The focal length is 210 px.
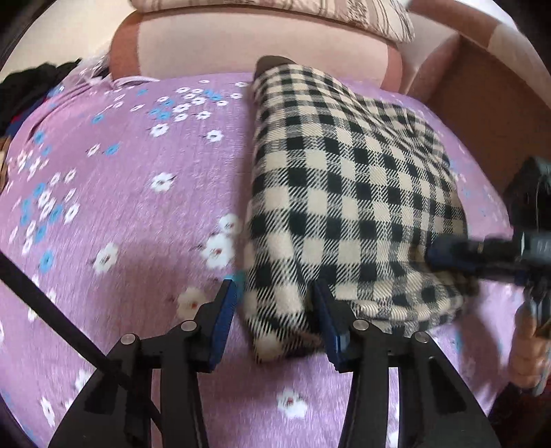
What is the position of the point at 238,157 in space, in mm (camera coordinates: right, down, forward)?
(-37, -76, 210)

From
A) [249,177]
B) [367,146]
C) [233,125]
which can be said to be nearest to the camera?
[367,146]

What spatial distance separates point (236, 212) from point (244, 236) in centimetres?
2.5

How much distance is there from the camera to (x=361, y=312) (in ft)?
0.38

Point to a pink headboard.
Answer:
(241,45)

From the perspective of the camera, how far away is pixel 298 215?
137mm

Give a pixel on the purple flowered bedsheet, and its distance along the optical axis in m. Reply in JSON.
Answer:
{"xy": [120, 206], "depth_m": 0.161}

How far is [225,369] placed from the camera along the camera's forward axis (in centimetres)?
11.3

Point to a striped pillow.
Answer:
(313, 6)

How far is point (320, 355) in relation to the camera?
0.12 metres

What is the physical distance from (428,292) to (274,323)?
0.452ft

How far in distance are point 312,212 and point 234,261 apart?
0.07 meters

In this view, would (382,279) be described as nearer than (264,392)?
No

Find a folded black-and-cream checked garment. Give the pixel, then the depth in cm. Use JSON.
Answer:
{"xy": [344, 193], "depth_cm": 15.0}

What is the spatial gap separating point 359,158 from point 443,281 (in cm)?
14.0

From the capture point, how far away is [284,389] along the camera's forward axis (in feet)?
0.36

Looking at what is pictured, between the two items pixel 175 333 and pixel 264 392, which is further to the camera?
pixel 264 392

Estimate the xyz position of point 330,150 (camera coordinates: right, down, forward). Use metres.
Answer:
(0.045, -0.063, 0.156)

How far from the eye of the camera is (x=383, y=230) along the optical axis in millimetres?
150

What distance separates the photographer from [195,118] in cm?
24.2

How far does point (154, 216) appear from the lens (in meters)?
0.16
